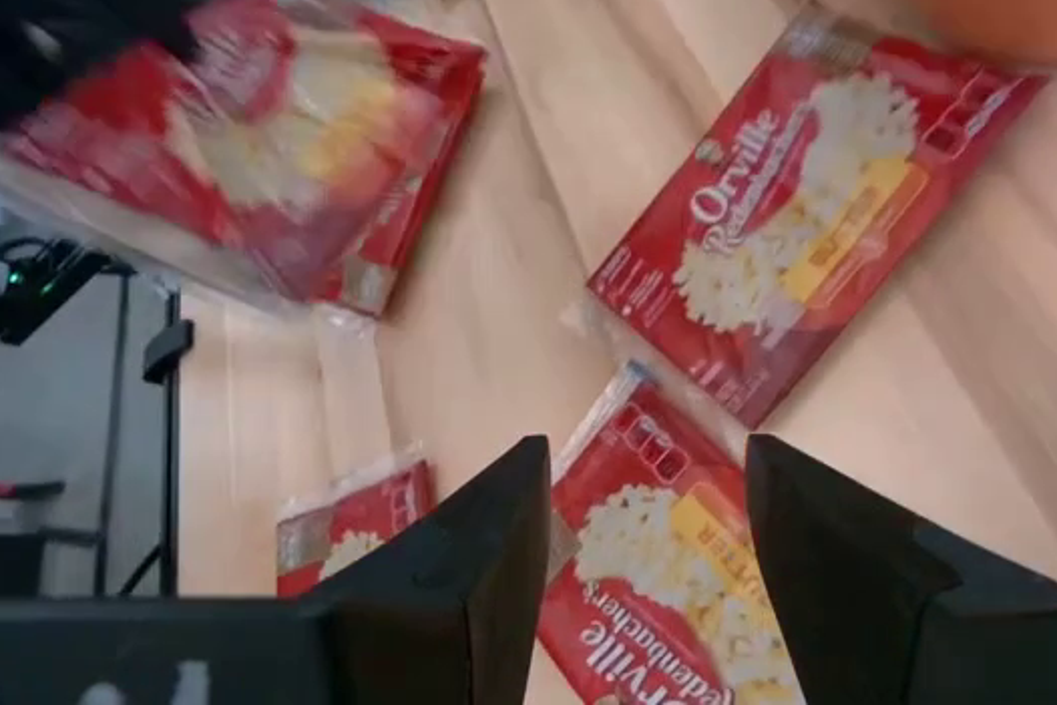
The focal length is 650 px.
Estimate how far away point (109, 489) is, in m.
1.88
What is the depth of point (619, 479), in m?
0.26
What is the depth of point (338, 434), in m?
0.37
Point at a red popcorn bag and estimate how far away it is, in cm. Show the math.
Location: (861, 125)
Edges: (671, 361), (923, 47)
Apparent size = sqrt((923 - 671)**2 + (361 - 47)**2) = 403 px
True size ~ 15.1 cm
Distance = focal length * true size / apparent size = 650 * 15.1 / 403 = 24.4 cm
